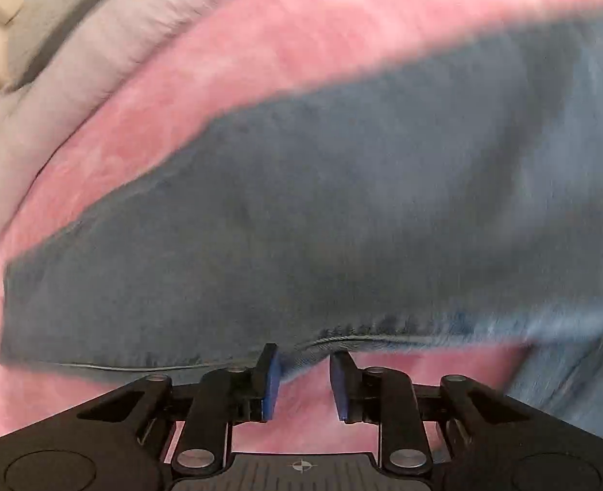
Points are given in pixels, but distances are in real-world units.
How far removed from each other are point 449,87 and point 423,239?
108 mm

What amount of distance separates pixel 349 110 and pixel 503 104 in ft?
0.33

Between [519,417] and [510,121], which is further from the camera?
[510,121]

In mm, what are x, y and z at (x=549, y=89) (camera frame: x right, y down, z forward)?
(158, -103, 175)

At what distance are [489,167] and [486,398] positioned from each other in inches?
5.63

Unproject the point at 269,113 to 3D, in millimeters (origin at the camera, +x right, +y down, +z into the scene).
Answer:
(-21, -87, 224)

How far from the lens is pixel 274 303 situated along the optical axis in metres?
0.18

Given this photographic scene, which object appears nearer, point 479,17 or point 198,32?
point 479,17

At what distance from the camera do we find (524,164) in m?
0.17

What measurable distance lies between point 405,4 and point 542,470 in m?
0.33

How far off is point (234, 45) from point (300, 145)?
0.659 feet

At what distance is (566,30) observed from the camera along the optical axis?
0.18 m

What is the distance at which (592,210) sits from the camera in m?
0.13

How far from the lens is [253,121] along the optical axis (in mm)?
221

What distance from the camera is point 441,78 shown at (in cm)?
20.9

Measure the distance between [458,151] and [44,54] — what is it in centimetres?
54.8

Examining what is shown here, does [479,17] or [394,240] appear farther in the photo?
[479,17]

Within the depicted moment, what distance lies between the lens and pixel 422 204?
18.6 centimetres

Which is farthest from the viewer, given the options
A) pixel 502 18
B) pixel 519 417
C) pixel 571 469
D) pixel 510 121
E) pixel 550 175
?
pixel 502 18

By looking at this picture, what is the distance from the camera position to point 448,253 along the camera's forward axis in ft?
0.57

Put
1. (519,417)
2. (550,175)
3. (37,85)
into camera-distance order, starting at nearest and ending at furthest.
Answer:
(519,417) → (550,175) → (37,85)

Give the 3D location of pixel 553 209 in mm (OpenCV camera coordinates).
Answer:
(120, -19, 141)

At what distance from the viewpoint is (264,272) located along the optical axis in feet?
0.62
